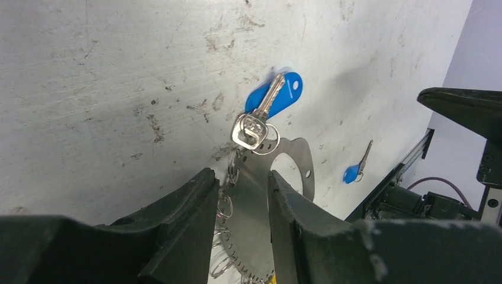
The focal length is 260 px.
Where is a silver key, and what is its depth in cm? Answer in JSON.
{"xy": [251, 123], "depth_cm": 16.6}
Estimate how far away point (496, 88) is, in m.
0.57
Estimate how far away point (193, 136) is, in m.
0.14
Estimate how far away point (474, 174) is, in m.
0.66
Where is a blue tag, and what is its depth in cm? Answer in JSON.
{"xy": [290, 93], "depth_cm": 18.0}
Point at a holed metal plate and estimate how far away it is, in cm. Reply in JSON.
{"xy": [248, 245], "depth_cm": 22.0}
